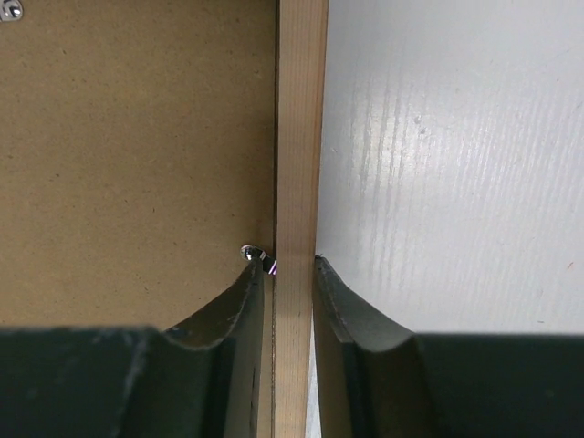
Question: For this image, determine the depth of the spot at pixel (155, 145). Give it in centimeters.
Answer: 14.6 centimeters

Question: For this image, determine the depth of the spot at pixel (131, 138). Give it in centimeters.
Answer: 14.5 centimeters

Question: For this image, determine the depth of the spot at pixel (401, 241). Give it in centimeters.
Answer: 15.5 centimeters

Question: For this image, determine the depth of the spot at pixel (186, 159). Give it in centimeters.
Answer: 14.8 centimeters

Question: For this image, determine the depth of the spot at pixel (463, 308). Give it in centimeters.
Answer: 16.5 centimeters

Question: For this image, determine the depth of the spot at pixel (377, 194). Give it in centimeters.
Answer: 14.8 centimeters

